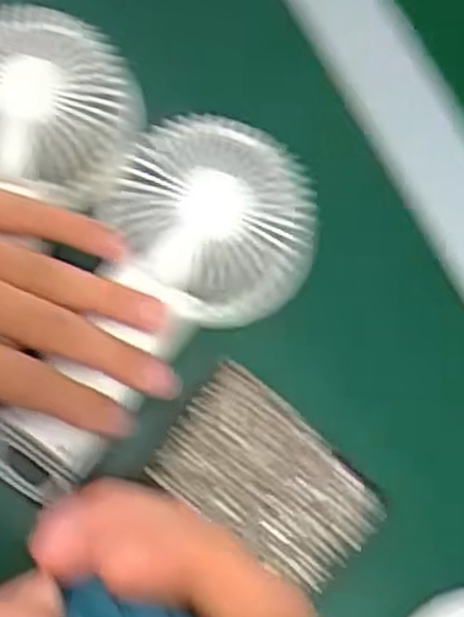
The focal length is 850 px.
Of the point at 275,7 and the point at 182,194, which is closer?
the point at 182,194

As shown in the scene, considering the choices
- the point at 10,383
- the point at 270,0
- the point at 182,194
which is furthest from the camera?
the point at 270,0

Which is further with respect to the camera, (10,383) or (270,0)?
(270,0)

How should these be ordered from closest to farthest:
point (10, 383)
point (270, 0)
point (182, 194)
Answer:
point (10, 383), point (182, 194), point (270, 0)

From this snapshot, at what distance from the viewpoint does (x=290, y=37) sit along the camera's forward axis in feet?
1.321

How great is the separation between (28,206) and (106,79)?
0.065m

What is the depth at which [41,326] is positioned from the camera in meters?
0.324

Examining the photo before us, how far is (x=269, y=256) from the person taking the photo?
1.178 ft

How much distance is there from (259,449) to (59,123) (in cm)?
16.0

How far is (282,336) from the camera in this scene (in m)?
0.491

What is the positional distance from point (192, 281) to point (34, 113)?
0.095 m

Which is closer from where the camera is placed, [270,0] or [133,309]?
[133,309]

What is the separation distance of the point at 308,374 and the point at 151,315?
6.50 inches

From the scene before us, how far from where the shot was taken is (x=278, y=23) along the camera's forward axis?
402 millimetres

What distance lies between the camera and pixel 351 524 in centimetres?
36.2

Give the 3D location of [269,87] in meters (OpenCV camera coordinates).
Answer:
(0.018, -0.113, 0.439)

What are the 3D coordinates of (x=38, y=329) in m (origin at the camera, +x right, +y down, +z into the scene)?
(-0.075, 0.008, 0.324)

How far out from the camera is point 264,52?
1.383 ft

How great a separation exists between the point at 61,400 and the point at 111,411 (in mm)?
21

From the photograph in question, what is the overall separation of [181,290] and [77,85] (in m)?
0.097

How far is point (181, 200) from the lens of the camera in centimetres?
35.4

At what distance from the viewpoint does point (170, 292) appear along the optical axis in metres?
0.358

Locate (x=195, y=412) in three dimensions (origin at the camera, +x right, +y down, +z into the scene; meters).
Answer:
(-0.016, 0.044, 0.360)
